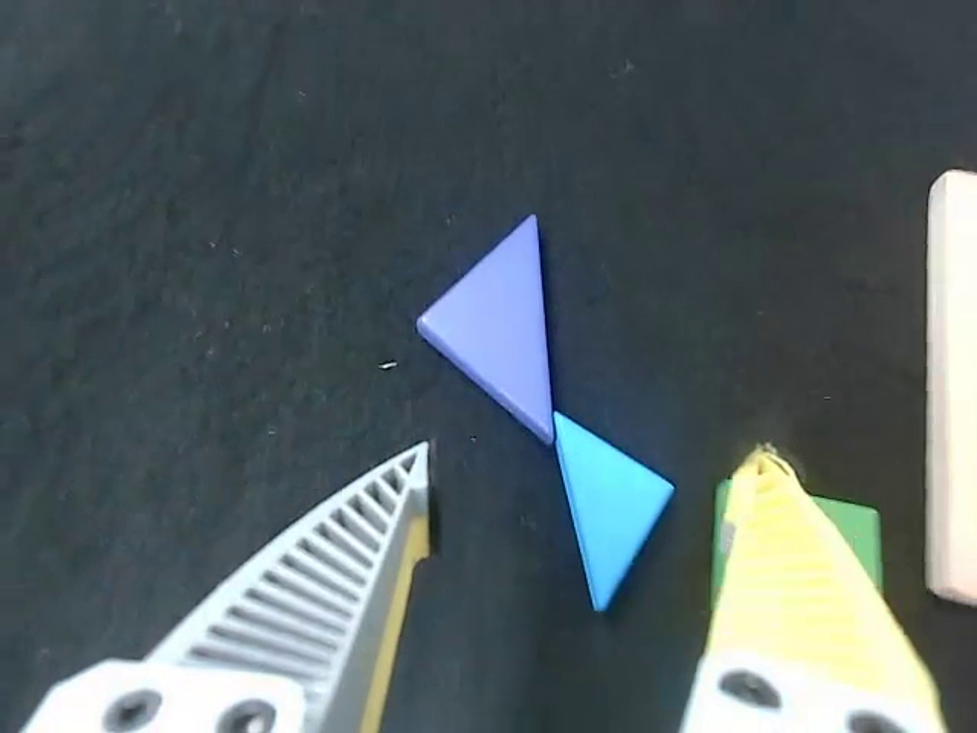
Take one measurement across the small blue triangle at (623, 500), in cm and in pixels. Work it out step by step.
Actual size ≈ 2.6 cm
Edge pixels: (572, 513), (674, 489)
Size in pixels = sqrt((674 - 572)^2 + (513 - 489)^2) = 105 px
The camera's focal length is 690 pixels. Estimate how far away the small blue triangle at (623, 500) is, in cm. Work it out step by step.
Distance from the camera = focal length * actual size / size in pixels = 690 * 2.6 / 105 = 17.1 cm
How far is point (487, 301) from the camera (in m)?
0.193
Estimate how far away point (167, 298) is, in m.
0.203
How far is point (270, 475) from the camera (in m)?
0.181
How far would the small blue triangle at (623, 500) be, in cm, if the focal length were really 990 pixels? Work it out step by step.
Distance from the camera = focal length * actual size / size in pixels = 990 * 2.6 / 105 = 24.5 cm
